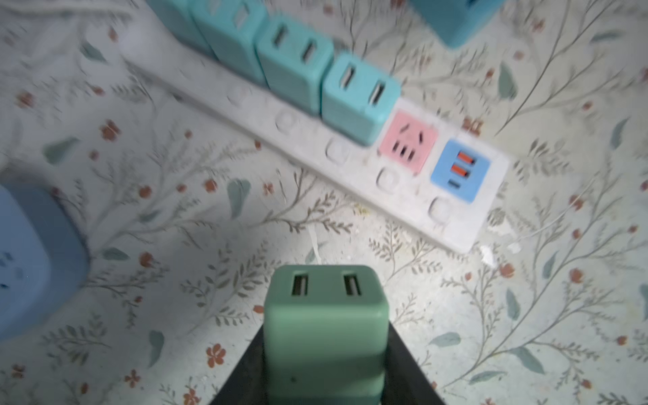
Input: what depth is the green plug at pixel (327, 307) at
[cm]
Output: 7
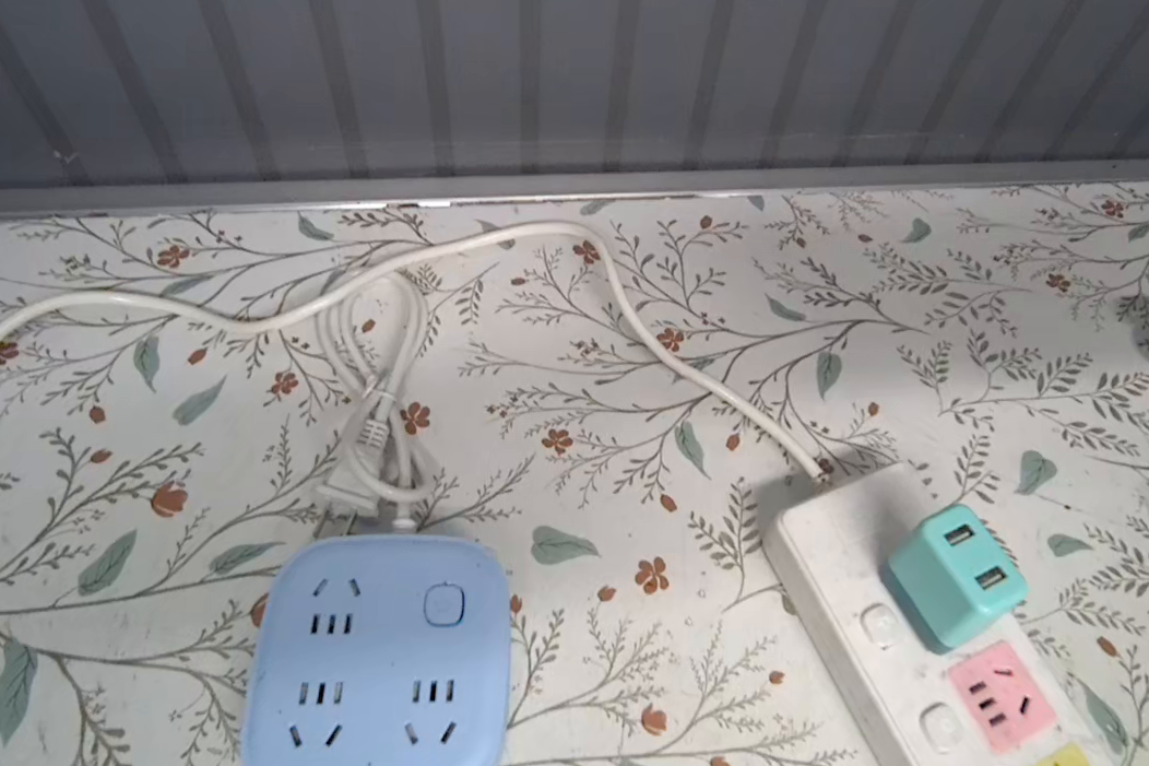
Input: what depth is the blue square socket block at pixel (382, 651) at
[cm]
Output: 29
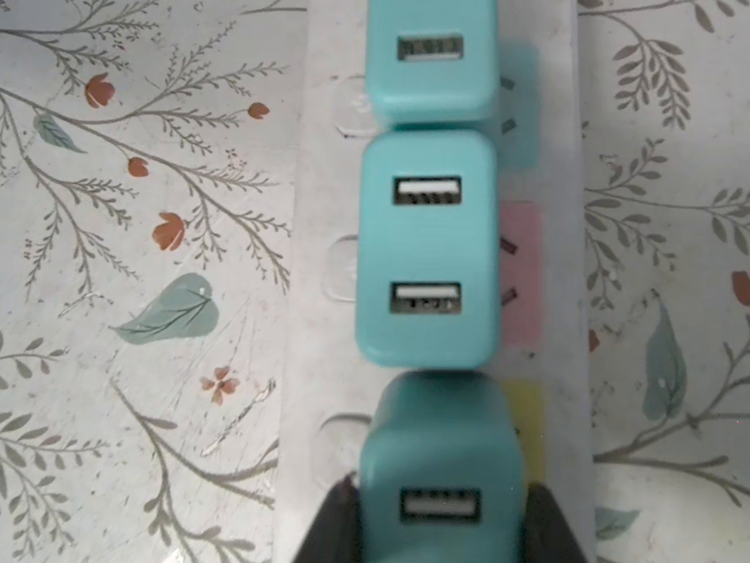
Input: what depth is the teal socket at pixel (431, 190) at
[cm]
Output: 10
